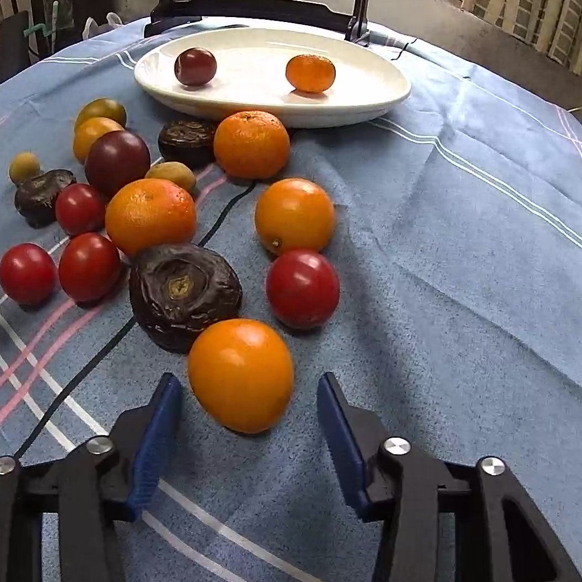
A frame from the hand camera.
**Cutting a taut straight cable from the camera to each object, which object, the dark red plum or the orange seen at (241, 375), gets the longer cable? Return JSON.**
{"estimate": "the dark red plum"}

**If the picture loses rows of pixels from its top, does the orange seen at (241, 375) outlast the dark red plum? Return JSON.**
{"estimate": "yes"}

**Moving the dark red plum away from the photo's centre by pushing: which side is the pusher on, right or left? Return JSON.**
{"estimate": "right"}

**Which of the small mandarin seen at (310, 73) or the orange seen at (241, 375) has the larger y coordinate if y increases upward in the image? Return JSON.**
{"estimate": "the small mandarin"}

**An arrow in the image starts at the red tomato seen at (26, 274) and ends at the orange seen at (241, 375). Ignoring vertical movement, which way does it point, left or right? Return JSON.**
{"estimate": "right"}

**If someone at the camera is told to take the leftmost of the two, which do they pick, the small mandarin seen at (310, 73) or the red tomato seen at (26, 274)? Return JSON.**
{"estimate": "the red tomato"}

